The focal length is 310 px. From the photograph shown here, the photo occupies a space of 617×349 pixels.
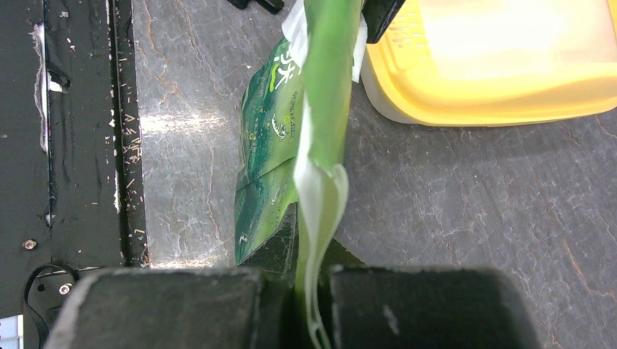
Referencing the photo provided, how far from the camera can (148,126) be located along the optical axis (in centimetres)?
33.9

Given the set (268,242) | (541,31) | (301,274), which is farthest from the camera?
(541,31)

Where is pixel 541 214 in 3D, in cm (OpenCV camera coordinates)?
(33.0, 5.6, 43.7)

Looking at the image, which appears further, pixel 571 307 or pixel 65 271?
pixel 571 307

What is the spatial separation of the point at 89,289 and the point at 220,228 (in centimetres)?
31.8

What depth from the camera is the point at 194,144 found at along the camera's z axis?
0.347 m

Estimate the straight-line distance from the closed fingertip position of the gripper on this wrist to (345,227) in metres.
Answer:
0.231

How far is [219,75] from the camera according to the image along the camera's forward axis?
0.364 m

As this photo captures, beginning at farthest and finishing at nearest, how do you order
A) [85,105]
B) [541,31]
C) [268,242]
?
1. [541,31]
2. [85,105]
3. [268,242]

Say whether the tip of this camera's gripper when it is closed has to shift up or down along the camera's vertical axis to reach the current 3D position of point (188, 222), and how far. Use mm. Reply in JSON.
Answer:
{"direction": "down", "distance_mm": 33}

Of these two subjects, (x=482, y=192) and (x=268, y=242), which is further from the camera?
(x=482, y=192)

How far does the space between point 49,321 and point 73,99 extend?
218 mm

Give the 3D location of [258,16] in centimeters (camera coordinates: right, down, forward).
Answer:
(-6.0, -19.6, 38.5)

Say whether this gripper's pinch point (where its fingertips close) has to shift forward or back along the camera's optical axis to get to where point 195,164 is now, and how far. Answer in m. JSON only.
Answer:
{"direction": "forward", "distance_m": 0.195}

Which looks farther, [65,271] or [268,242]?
[65,271]

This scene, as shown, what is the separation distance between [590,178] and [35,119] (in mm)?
718

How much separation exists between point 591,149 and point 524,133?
0.122 metres

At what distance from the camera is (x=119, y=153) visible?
330mm

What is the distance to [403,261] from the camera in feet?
1.251

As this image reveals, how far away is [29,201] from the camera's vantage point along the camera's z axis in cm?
30.1

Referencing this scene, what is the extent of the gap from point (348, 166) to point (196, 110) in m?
0.188

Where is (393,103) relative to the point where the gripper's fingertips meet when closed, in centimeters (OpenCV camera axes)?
(8.9, -9.0, 16.5)

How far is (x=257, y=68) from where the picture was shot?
1.230ft

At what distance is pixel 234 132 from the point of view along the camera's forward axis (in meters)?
0.358

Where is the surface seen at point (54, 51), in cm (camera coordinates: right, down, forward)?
(-26.6, -13.1, 32.7)

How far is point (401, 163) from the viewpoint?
40.0cm

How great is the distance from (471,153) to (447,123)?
0.131 m
